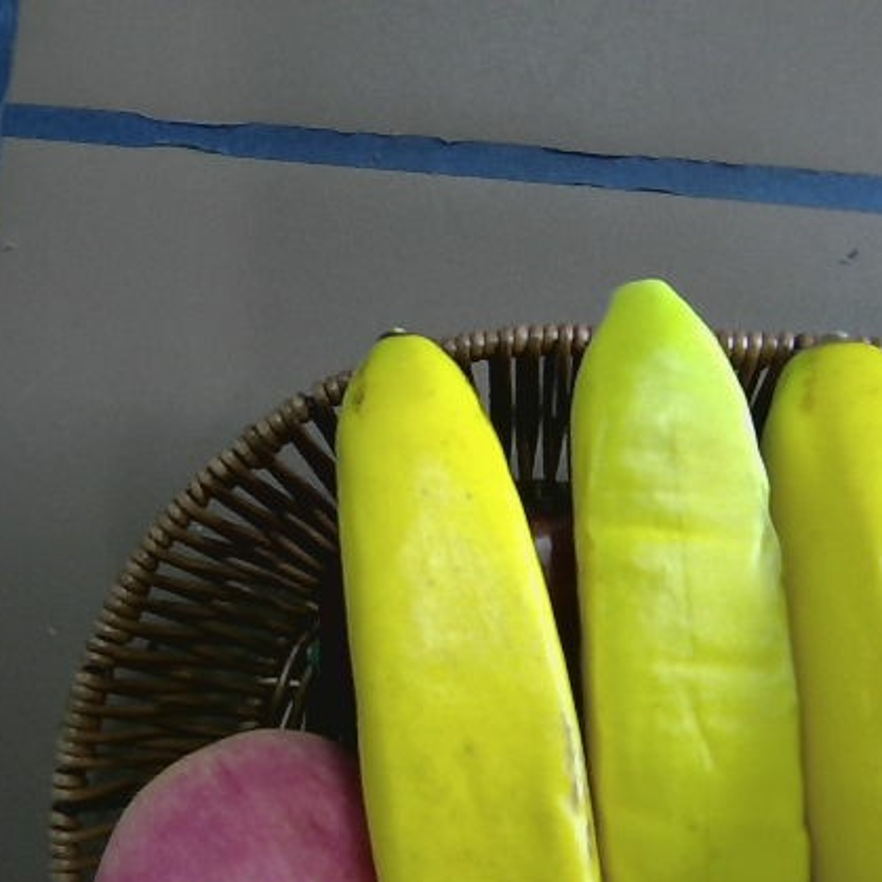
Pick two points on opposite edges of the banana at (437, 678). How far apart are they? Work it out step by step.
Real size ≈ 3.5 cm
Opposite edges: (357, 688), (562, 664)
Size in pixels = √((562 - 357)² + (688 - 664)²) = 206 px
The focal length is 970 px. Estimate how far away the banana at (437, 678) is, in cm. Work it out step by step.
Distance = focal length × real size / size in pixels = 970 × 3.5 / 206 = 16.5 cm
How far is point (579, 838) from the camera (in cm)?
15.9
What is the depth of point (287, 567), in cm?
24.7
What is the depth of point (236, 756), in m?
0.20
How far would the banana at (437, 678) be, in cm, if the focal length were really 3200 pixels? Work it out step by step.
Distance = focal length × real size / size in pixels = 3200 × 3.5 / 206 = 54.4 cm
